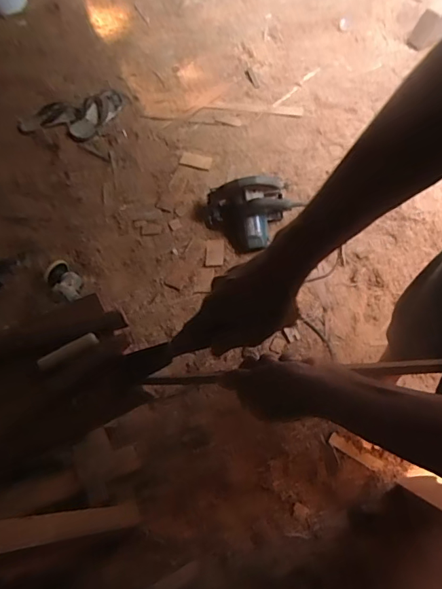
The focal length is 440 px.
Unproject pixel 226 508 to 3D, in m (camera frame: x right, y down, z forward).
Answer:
(0.031, 0.487, 0.996)

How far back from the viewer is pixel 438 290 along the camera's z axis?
64.7 centimetres

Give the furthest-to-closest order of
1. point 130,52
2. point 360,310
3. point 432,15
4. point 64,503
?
point 130,52 → point 432,15 → point 360,310 → point 64,503

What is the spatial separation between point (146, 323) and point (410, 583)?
0.931 metres

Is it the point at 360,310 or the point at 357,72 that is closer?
the point at 360,310

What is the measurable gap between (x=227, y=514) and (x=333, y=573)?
0.873ft

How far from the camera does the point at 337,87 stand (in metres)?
1.605

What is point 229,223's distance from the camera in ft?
4.588

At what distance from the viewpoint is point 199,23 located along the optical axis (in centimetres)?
184.2

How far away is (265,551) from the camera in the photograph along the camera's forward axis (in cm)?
94.7

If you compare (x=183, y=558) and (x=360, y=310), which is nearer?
(x=183, y=558)

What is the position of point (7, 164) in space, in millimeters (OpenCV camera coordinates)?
(-636, -409, 1608)

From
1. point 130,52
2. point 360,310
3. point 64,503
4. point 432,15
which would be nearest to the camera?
point 64,503

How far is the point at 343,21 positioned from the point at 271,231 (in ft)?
3.224

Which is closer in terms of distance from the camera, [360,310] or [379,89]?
[360,310]

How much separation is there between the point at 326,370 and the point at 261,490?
2.419ft

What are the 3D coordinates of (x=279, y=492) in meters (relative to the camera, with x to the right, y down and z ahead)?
(0.155, 0.473, 1.018)

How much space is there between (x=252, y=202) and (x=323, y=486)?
81.2cm

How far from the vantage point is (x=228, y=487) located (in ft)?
3.352

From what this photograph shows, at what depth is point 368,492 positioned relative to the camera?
0.999 metres

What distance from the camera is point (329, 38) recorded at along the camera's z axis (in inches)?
67.54

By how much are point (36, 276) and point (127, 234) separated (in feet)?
0.924

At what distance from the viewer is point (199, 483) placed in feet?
3.335
